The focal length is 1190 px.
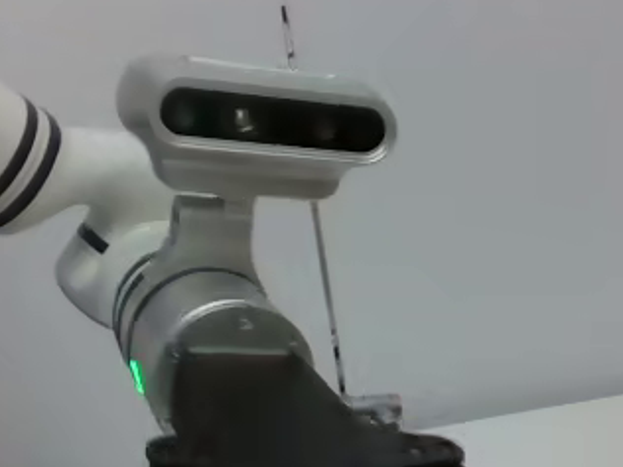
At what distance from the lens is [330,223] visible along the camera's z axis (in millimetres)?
836

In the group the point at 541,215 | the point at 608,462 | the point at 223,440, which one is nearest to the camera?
the point at 223,440

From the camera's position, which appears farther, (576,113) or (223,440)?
(576,113)

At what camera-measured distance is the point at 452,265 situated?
2.781 feet

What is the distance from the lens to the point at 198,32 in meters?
0.811

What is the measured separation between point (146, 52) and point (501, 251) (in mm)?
282

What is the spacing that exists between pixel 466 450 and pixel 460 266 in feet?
0.444

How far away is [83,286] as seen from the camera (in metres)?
0.575

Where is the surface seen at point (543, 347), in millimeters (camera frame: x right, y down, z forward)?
(169, 83, 860)

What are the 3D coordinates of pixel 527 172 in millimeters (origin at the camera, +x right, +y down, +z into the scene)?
(153, -43, 844)

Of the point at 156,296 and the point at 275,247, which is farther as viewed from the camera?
the point at 275,247

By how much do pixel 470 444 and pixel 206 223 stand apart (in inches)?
14.31

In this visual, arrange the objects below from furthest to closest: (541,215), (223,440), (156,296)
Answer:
1. (541,215)
2. (156,296)
3. (223,440)

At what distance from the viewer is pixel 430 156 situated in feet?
2.744

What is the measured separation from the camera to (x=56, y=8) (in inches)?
31.58

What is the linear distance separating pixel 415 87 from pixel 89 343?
11.33 inches

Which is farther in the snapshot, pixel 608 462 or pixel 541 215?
pixel 541 215

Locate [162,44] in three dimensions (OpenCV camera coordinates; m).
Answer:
(-0.099, -0.126, 0.811)

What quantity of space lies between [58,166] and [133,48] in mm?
270

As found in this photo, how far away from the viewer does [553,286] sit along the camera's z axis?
0.856 meters

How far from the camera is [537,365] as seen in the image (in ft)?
2.827

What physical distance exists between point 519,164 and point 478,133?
0.123ft

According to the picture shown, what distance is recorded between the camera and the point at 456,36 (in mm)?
827
